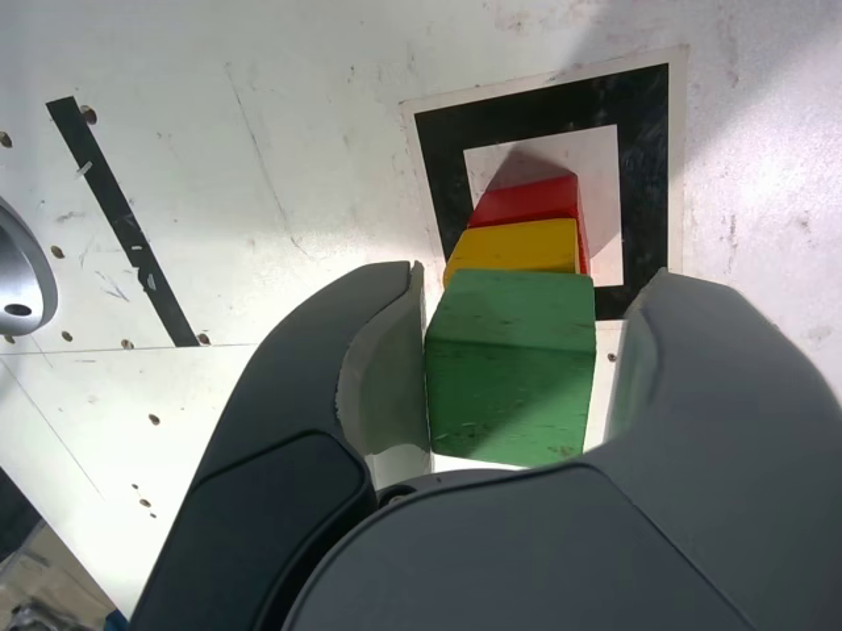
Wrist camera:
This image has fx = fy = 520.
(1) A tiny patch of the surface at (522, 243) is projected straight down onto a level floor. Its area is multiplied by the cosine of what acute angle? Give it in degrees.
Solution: 85
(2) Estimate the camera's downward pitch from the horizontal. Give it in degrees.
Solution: 56
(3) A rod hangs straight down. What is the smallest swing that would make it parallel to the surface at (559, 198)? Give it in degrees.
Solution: 2
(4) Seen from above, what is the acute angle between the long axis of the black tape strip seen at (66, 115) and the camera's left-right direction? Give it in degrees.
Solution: 76
